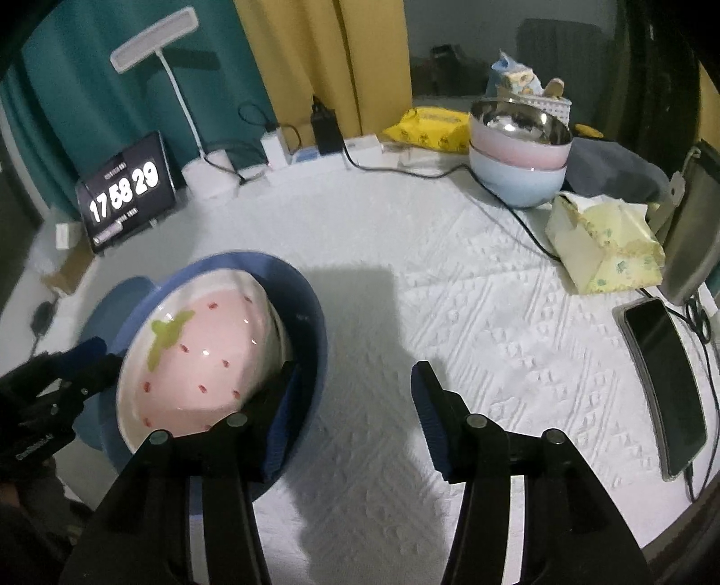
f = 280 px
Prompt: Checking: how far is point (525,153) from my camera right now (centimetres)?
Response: About 19.1cm.

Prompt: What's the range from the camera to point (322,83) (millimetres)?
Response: It's about 334mm away.

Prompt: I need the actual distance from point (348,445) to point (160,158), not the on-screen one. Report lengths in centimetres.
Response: Looks like 53.8cm.

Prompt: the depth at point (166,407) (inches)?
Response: It's roughly 5.2in from the lens.

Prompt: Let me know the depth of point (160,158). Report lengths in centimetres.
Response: The camera is 36.8cm from point (160,158).

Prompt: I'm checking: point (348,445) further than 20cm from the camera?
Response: no

